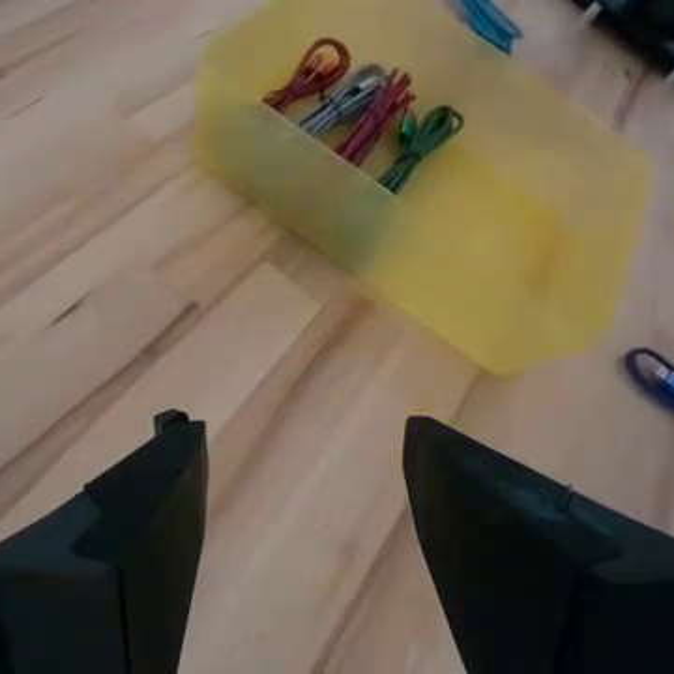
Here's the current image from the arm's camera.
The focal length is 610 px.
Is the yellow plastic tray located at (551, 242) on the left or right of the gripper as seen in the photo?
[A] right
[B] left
[A]
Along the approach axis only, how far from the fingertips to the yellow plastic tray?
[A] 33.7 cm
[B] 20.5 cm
[A]
